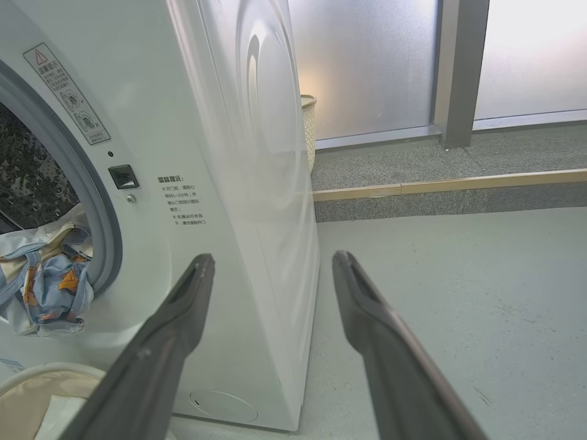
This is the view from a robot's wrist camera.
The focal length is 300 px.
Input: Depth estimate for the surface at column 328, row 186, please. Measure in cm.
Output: 98.0
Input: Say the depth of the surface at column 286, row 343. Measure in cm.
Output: 42.9
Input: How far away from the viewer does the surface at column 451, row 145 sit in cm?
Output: 106.7
